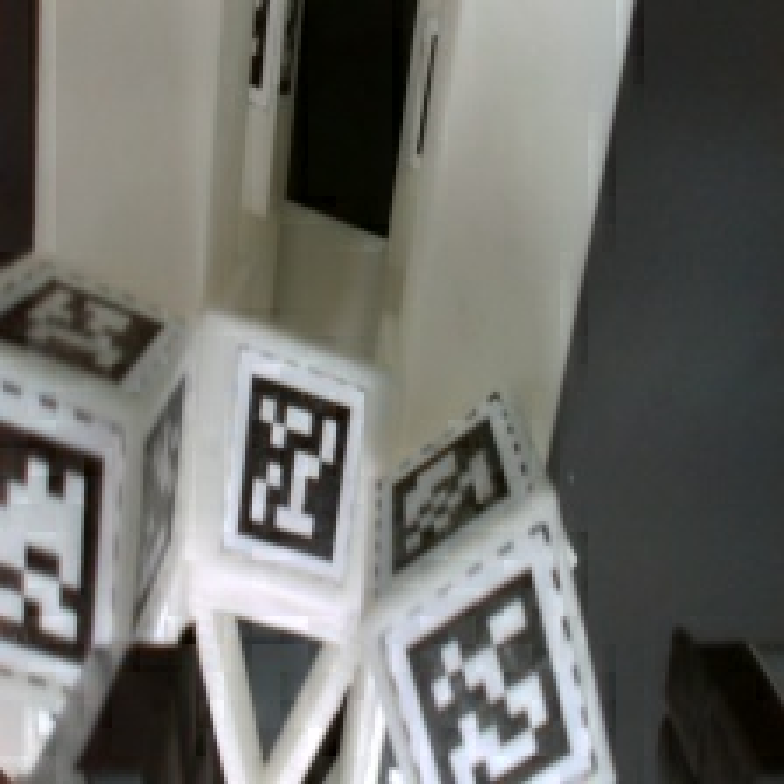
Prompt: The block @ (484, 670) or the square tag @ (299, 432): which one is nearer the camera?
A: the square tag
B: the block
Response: B: the block

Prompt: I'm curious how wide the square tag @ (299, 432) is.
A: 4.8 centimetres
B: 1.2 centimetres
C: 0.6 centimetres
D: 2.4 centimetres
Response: D: 2.4 centimetres

